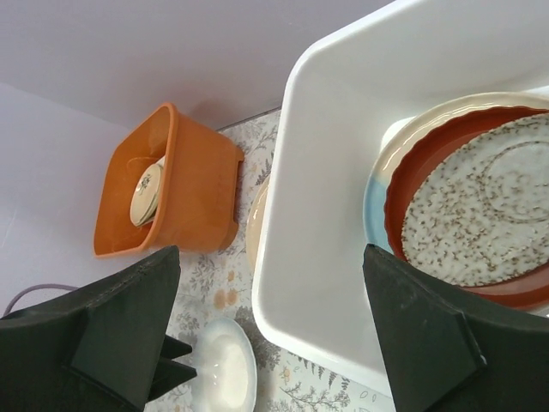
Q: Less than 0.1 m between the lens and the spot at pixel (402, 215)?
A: no
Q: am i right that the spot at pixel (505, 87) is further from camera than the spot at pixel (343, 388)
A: no
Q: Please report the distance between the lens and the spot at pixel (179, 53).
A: It's about 0.523 m away.
